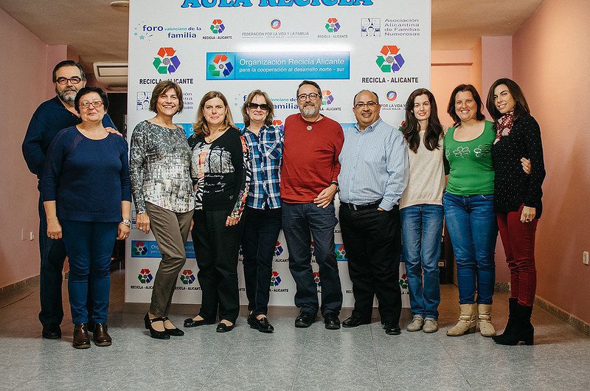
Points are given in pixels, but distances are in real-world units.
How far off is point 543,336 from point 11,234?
4804 mm

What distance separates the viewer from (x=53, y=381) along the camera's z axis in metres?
2.47

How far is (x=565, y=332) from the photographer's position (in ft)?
12.1

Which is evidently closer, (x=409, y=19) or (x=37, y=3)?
(x=409, y=19)

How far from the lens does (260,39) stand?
4.12 m

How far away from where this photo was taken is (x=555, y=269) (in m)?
4.44

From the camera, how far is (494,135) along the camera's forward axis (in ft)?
11.1

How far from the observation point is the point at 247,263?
149 inches

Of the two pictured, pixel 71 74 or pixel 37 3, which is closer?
pixel 71 74

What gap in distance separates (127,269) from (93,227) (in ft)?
3.79

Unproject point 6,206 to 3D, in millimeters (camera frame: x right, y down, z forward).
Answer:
(-2793, 111, 5305)

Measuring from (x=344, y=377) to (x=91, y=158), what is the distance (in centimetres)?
178

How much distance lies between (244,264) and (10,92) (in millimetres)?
3248

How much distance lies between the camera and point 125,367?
8.83ft

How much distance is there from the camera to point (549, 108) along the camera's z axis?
4.69 meters

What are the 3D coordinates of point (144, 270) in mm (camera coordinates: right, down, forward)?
(-1139, 565, 4141)

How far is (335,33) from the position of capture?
13.3 ft

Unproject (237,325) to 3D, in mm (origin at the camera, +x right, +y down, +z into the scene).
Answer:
(-384, 874, 3684)

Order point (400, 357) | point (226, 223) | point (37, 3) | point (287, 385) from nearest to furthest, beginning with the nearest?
1. point (287, 385)
2. point (400, 357)
3. point (226, 223)
4. point (37, 3)

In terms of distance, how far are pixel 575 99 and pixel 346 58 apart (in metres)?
1.73

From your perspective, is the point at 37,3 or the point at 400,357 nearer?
the point at 400,357

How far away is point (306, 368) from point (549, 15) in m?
3.82

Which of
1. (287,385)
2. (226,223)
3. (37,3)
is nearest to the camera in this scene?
(287,385)
